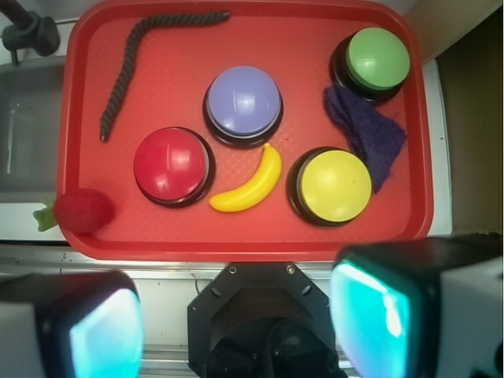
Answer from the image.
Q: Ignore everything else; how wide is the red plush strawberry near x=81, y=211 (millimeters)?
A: 56 millimeters
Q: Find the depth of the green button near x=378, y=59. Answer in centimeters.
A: 25.8 centimeters
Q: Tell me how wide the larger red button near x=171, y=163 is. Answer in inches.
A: 3.0 inches
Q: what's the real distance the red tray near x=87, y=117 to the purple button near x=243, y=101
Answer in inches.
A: 7.0 inches
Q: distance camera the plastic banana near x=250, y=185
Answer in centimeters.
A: 26.2 centimeters
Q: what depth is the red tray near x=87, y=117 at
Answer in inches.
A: 11.1 inches
